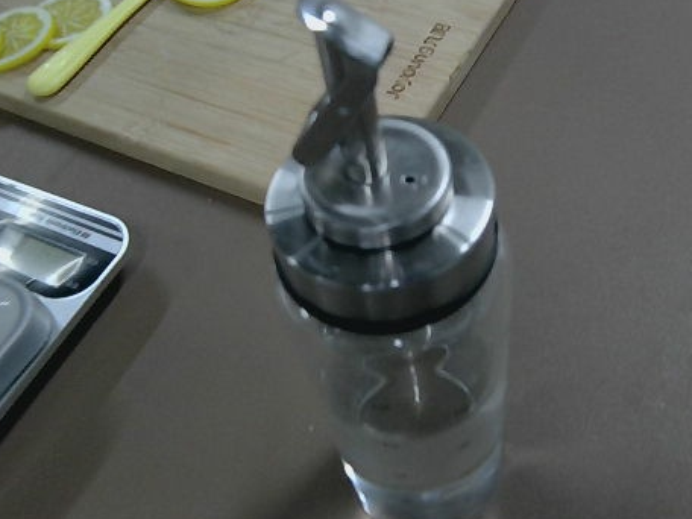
Could you check which is nearer to the camera, point 232,105 or point 339,384?
Answer: point 339,384
Could you check which is nearer to the camera, point 663,116 or point 691,372?
Answer: point 691,372
Could you check which is nearer to the camera, point 320,166 or point 677,141?
Answer: point 320,166
please estimate depth for point 100,129
Use centimetres. A rough figure will do. Write numbers in words.
Answer: forty centimetres
Checking: how far is point 339,384 from point 100,129 (centimetres)? A rough figure will do. Write numbers in words.
Answer: twenty-eight centimetres
Can you estimate how far point 677,141 is from point 691,372 (centimetres)? A rough figure will do. Write numbers in words.
Answer: thirteen centimetres
